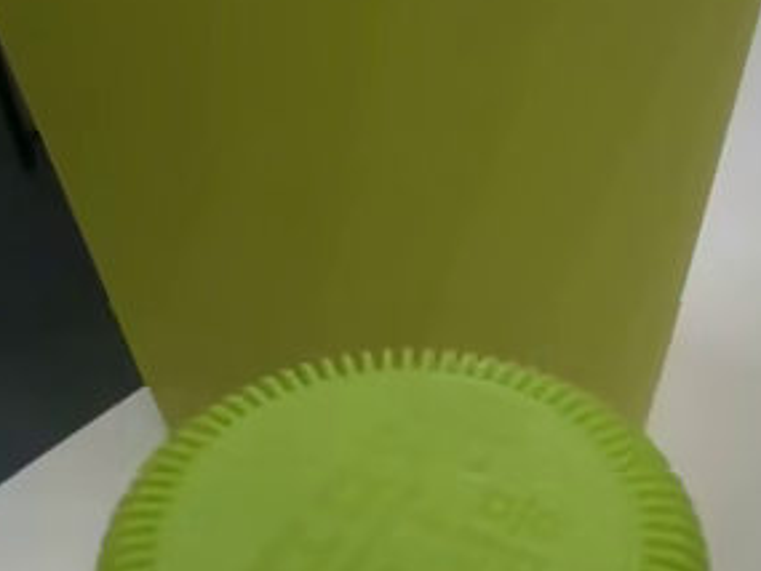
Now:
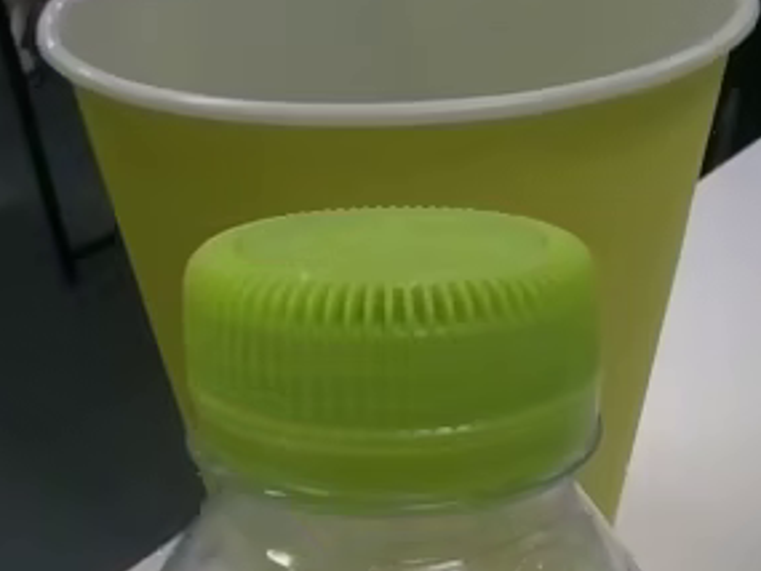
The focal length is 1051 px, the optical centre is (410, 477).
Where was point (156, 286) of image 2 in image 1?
[14, 18]
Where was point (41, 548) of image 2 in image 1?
[5, 451]
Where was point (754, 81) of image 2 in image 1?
out of view
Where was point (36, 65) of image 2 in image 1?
out of view
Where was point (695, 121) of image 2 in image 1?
out of view
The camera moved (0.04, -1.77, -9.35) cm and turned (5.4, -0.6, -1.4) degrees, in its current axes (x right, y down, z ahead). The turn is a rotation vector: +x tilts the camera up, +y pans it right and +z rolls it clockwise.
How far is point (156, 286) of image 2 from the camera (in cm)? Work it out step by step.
In image 1: (14, 18)
Lens distortion: small
Corrected for the turn = (14, 18) rotated by (-5.4, 0.6, 1.4) degrees = (50, 124)
Parallax in y = 124 − 286 = -162 px
Pixels from centre = 124 − 477 = -353 px
Depth = (focal length × move down − pixels from centre × move ahead) ÷ parallax = (1051 × (-1.77) − (-353) × (-9.35)) ÷ (-162) = (-1860.27 − 3300.55) ÷ (-162) = -5160.82 ÷ (-162) = 31.9 cm
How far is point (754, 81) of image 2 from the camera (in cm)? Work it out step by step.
In image 1: out of view, so can't triangulate
Estimated depth ≈ 122.1 cm
